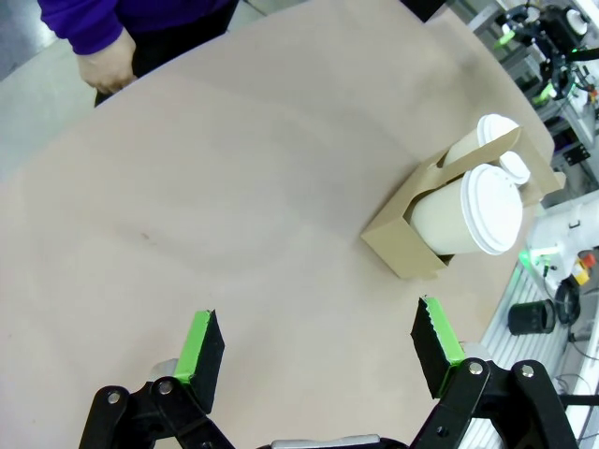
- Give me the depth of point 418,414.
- Somewhere near 0.395 m.
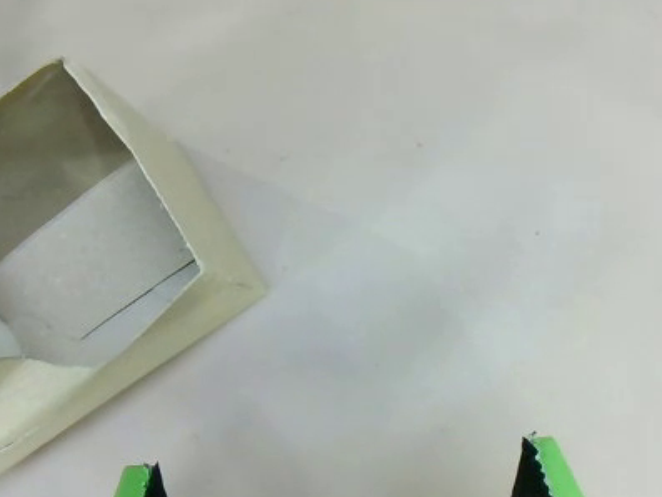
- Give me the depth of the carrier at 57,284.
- Somewhere near 0.257 m.
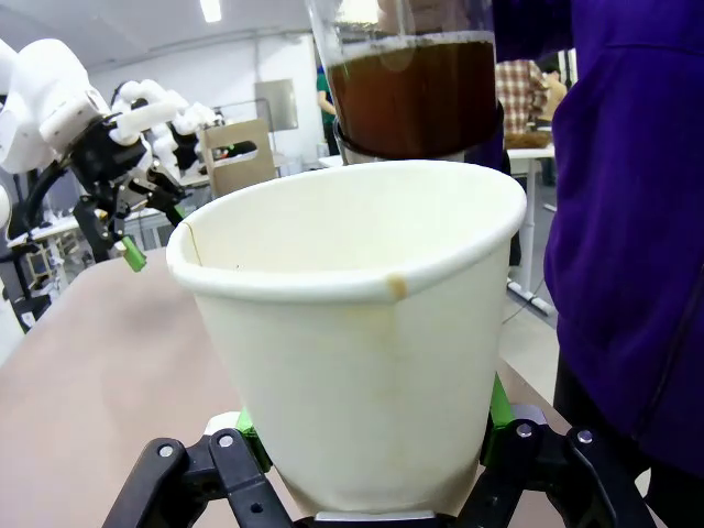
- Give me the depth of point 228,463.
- Somewhere near 0.088 m.
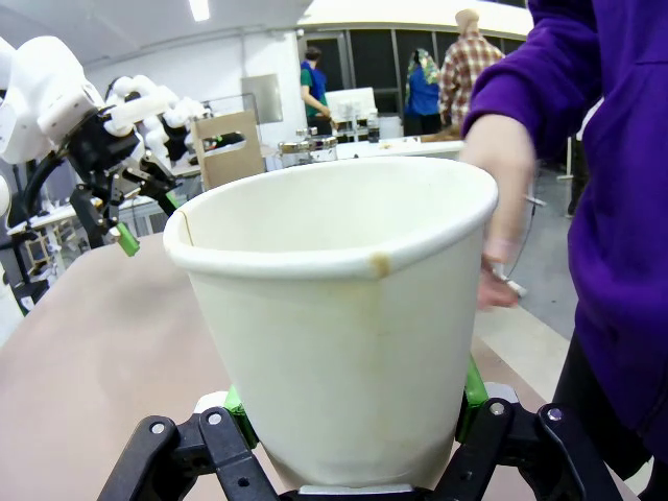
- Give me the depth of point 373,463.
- Somewhere near 0.086 m.
